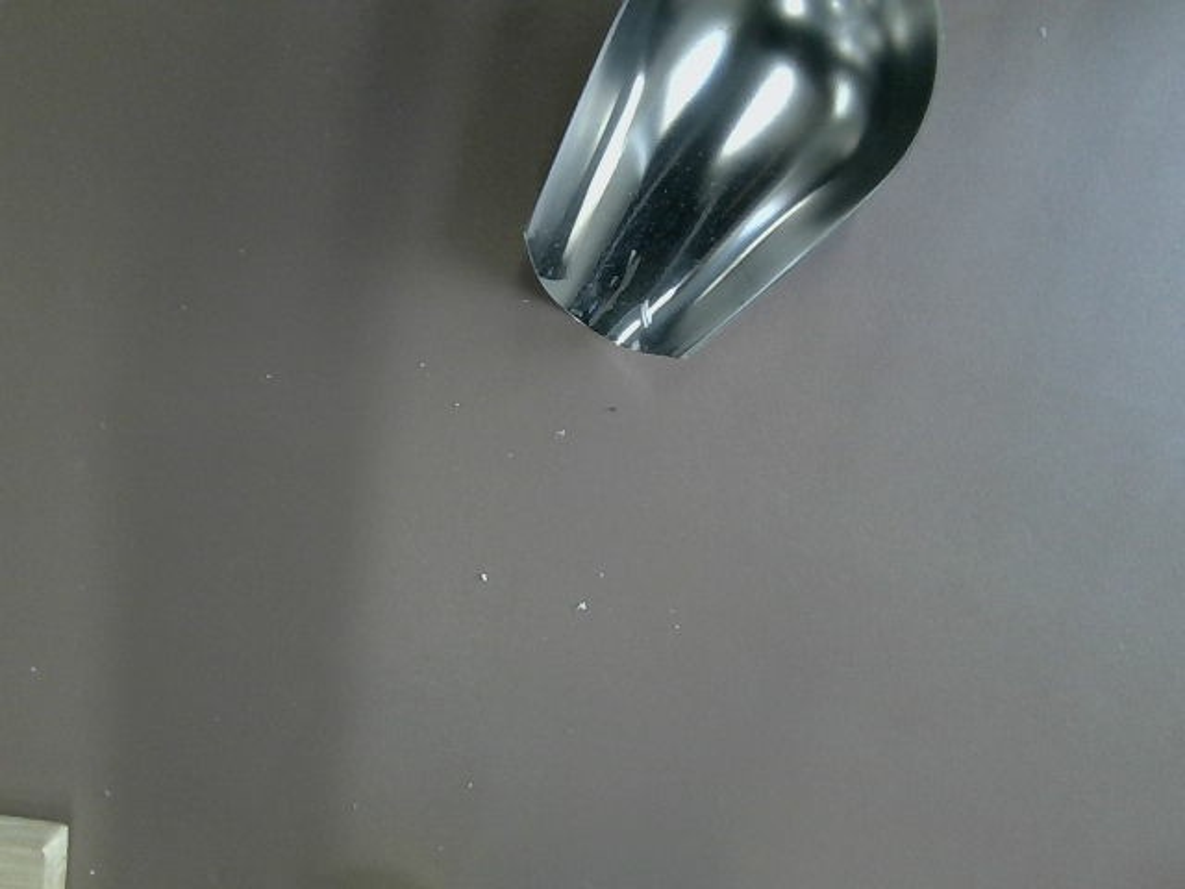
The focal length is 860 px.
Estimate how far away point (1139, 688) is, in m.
0.352
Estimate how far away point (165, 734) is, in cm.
32.7
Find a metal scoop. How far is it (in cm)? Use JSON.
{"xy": [734, 125], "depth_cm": 27.5}
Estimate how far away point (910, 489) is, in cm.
32.8
